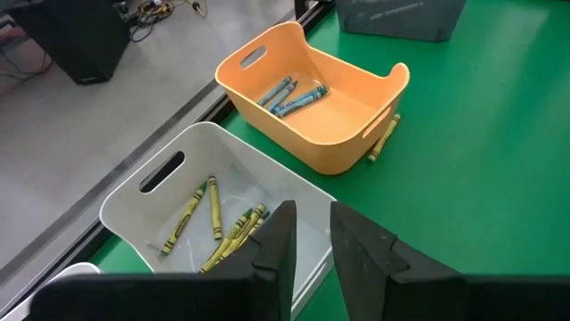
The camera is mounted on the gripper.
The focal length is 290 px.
[INFO] the pale grey plastic bin at [133, 193] lateral displacement from the gripper axis: left 0.16 m
[INFO] forward reach from the fingertips to the pale grey plastic bin at [133, 193]: 0.16 m
